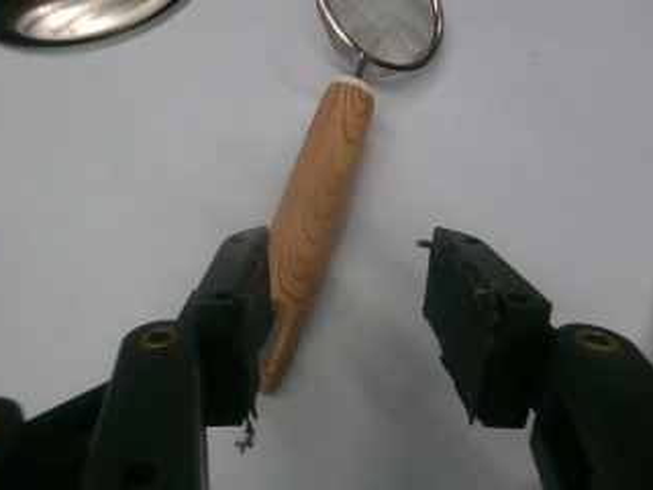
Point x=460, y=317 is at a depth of 3 inches.
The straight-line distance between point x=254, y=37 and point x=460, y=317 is 8 inches.
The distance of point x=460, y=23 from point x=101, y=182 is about 8 inches.
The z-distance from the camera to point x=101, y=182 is 7 inches.
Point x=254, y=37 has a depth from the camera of 9 inches.
